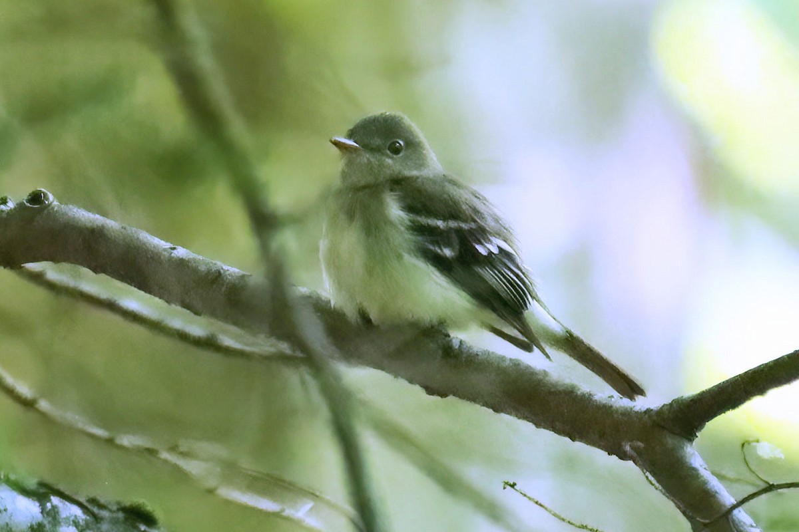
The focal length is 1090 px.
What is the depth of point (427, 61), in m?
0.348
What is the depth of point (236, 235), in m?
0.329
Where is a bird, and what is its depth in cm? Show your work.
Position in the image: (430, 248)
Endpoints: (331, 143), (636, 396)
Size in pixels = sqrt((636 - 331)^2 + (396 - 143)^2) = 396 px
Physical size ≈ 12.5 cm
Depth = focal length * physical size / size in pixels = 1090 * 12.5 / 396 = 34.4 cm
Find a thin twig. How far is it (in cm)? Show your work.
Position in the image: (162, 322)
Endpoints: (18, 269), (306, 365)
Size in pixels = sqrt((306 - 18)^2 + (365 - 269)^2) = 304 px
Physical size ≈ 9.1 cm
Depth = focal length * physical size / size in pixels = 1090 * 9.1 / 304 = 32.6 cm
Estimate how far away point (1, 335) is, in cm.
32.2
